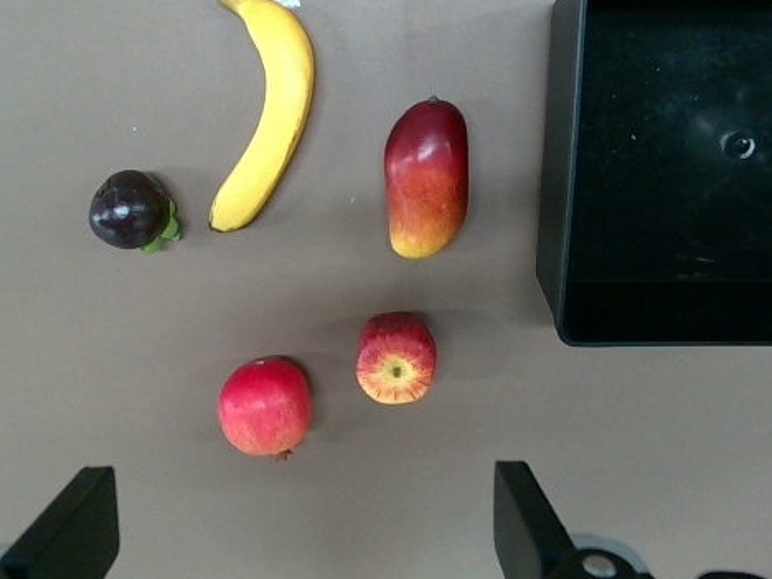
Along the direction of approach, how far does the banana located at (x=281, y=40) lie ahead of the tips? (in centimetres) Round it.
32

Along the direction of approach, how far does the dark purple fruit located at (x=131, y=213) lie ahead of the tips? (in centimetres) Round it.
33

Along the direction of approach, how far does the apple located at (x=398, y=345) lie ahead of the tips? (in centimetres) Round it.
32

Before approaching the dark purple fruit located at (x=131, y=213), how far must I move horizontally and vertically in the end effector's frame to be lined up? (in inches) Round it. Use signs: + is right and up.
[-6, 2]

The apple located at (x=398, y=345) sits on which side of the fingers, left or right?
right

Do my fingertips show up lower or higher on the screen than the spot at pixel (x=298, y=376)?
Lower.

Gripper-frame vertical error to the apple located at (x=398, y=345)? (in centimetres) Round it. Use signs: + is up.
-5

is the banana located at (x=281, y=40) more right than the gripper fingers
No.

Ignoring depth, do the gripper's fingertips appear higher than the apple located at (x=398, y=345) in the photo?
No.

